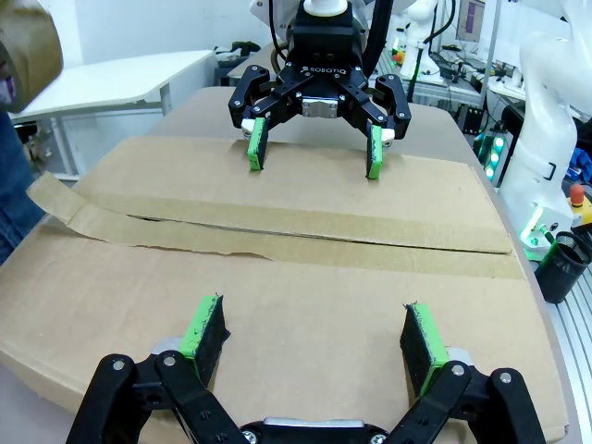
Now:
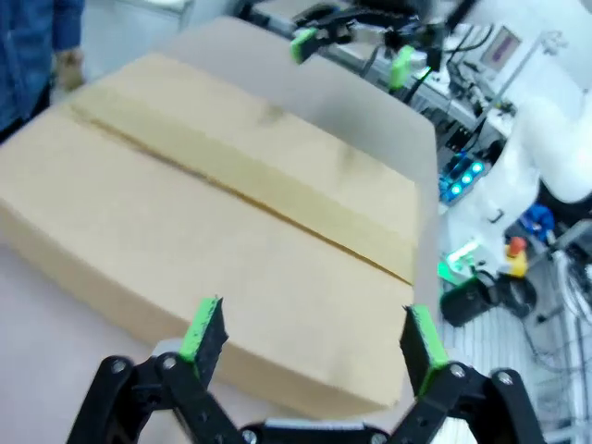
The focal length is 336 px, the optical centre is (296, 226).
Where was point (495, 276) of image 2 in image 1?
[572, 233]
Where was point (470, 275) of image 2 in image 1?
[549, 243]
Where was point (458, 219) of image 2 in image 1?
[513, 192]
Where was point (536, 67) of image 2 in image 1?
[510, 18]
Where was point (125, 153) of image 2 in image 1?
[121, 243]
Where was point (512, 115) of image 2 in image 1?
[509, 75]
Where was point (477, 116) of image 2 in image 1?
[479, 90]
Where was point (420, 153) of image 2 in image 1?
[448, 141]
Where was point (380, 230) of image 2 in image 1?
[458, 225]
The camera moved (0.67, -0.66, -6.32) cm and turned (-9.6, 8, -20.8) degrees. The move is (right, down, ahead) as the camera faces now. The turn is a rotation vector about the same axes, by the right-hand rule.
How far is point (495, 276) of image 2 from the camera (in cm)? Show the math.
Match in image 1: (572, 233)
Lens distortion: too large to triangulate
Estimated depth ~ 69.6 cm
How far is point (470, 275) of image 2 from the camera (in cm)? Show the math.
Match in image 1: (549, 243)
Lens distortion: too large to triangulate
Estimated depth ~ 66.4 cm
